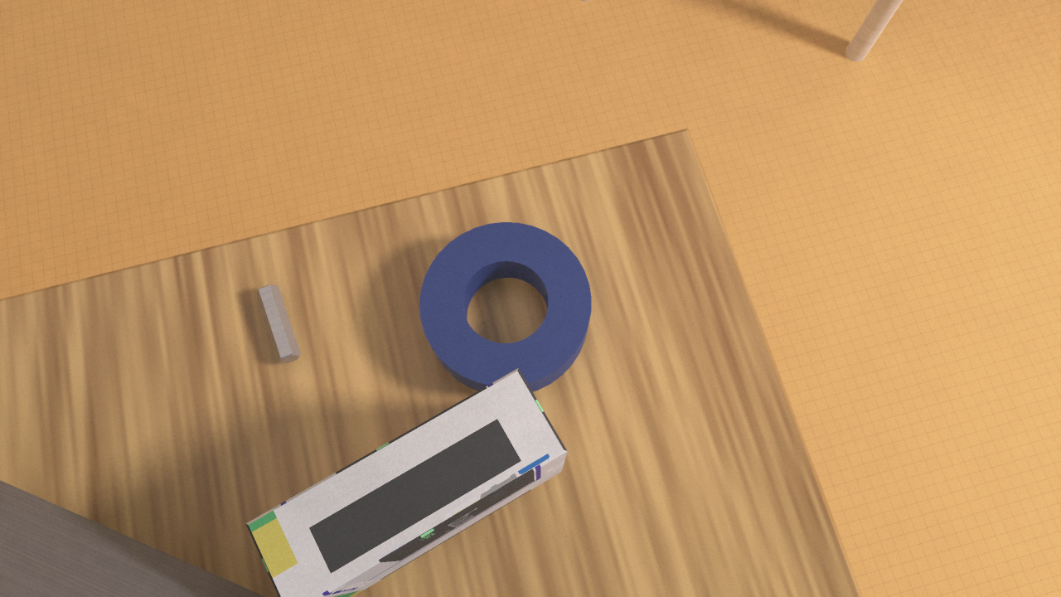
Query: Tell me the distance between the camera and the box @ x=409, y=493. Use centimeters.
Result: 22.7 centimeters
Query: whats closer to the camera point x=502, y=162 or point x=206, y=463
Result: point x=206, y=463
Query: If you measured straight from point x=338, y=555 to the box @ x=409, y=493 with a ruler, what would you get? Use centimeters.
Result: 2.6 centimeters
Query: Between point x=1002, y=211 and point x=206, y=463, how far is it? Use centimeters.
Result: 102.6 centimeters
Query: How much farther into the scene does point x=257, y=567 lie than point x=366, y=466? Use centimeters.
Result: 5.5 centimeters
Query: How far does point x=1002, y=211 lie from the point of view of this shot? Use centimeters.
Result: 100.5 centimeters
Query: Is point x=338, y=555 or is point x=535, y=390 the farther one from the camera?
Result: point x=535, y=390
